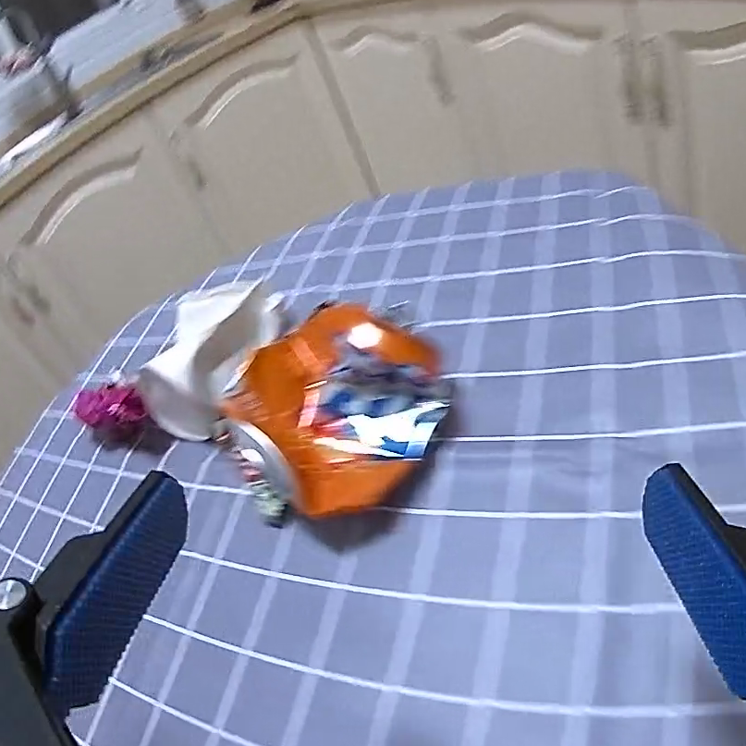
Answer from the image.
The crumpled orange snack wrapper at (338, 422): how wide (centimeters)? I'd estimate 9.0 cm.
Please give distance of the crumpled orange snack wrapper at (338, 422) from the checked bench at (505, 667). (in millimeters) Around 128 mm, point to point.
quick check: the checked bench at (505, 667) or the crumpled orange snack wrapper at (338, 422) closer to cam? The checked bench, it seems.
